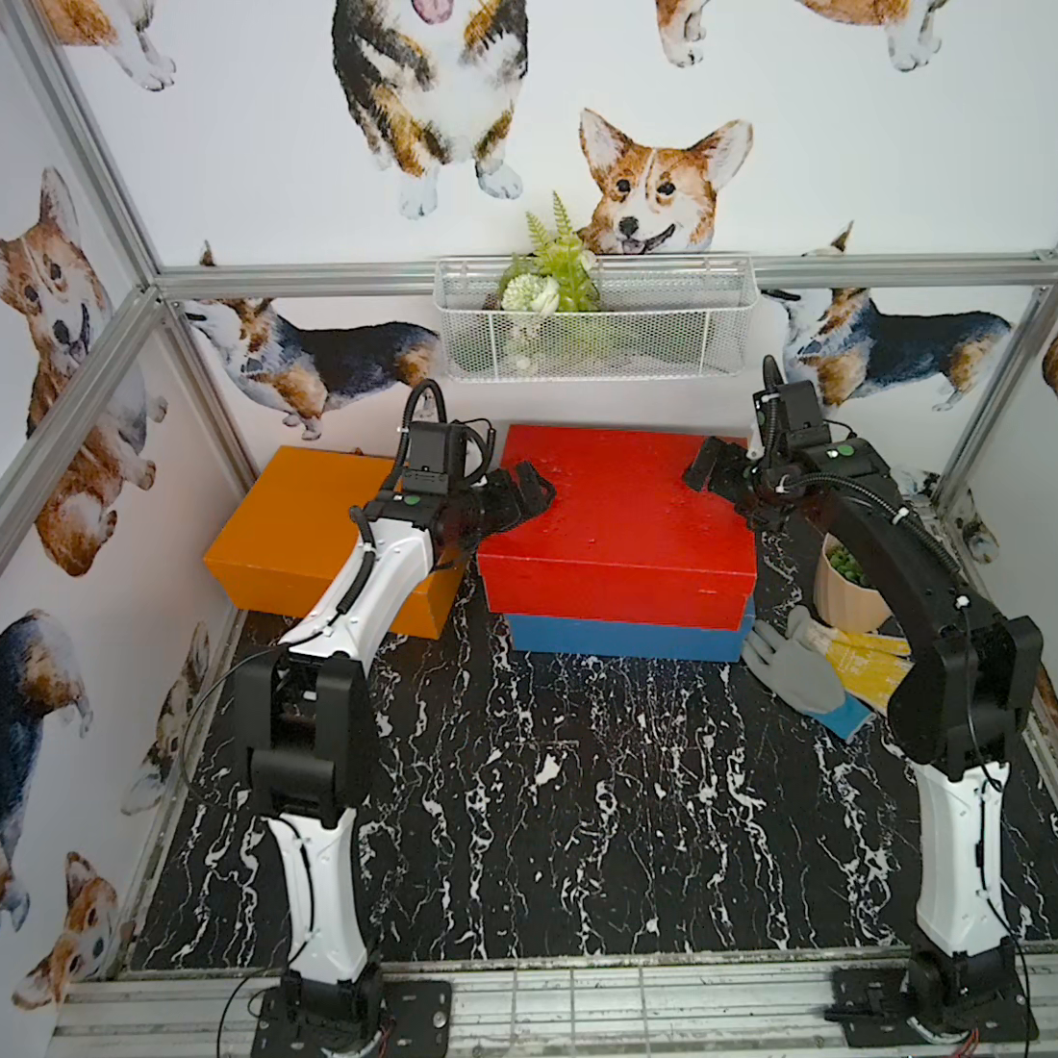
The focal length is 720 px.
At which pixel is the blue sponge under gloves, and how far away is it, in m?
(850, 716), 0.974 m
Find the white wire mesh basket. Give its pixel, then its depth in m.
(686, 315), 0.857 m
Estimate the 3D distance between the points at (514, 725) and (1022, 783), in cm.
66.3
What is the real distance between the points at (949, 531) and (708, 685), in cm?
58.1
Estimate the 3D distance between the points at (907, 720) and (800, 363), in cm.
65.9
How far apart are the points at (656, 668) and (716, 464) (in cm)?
32.2
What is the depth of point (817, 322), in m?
1.037
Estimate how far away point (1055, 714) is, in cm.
102.7
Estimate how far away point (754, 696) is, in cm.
100.5
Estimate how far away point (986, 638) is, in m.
0.579
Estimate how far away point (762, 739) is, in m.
0.962
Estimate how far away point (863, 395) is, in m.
1.131
